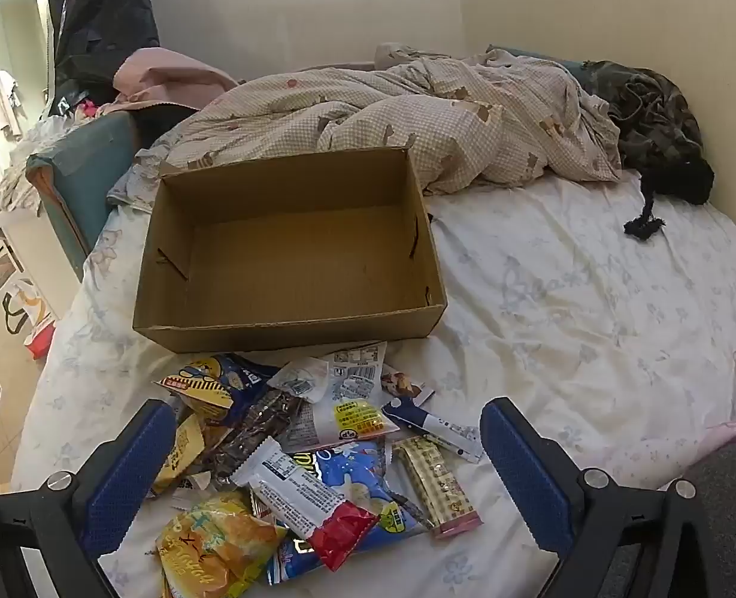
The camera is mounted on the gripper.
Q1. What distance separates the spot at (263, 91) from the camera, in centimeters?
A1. I'd estimate 72.0 cm.

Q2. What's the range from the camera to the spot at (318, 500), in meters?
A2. It's about 0.199 m away.

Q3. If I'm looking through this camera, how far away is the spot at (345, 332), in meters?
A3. It's roughly 0.324 m from the lens.

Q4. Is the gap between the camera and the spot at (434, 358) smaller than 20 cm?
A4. No.

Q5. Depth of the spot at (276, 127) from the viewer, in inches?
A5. The spot at (276, 127) sits about 26.7 in away.

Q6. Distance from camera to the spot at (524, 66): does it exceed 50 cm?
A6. Yes.

